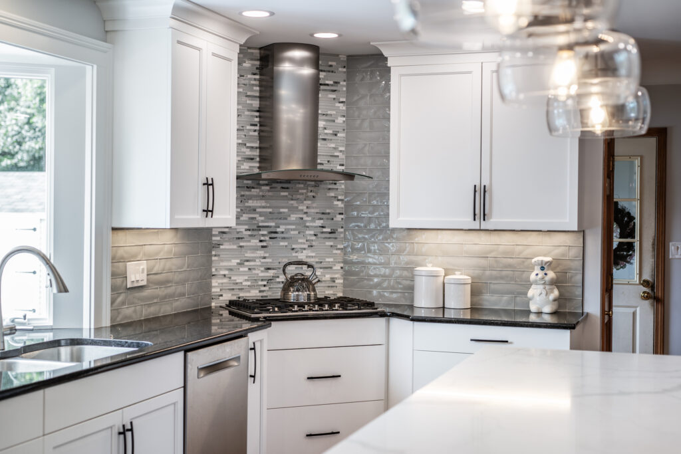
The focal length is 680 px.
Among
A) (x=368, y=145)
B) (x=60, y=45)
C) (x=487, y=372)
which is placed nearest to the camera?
(x=487, y=372)

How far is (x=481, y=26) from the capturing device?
3.22 ft

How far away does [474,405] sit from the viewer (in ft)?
5.54

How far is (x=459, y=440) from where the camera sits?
140cm

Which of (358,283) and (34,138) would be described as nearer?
(34,138)

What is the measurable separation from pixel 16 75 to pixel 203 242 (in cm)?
133

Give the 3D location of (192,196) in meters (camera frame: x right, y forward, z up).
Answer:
(-0.71, 3.28, 0.15)

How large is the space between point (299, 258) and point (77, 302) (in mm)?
1424

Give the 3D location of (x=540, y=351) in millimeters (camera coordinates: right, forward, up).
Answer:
(726, 2471, -452)

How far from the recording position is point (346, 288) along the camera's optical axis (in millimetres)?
4230

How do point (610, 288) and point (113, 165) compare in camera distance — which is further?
point (610, 288)

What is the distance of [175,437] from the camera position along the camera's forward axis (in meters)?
2.68

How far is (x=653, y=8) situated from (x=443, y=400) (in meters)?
2.36

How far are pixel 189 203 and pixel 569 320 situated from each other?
1986 millimetres

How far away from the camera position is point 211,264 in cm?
396

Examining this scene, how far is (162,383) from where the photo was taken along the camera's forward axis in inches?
102

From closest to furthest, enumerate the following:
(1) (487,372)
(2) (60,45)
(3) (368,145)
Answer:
(1) (487,372) → (2) (60,45) → (3) (368,145)

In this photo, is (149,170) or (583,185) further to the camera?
(583,185)

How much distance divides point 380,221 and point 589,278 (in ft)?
4.11

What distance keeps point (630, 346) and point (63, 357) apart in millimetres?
4216

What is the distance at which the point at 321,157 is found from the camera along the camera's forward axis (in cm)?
412

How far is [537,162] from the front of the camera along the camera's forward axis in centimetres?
365

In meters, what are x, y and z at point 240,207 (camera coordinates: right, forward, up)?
(-0.59, 4.00, 0.11)
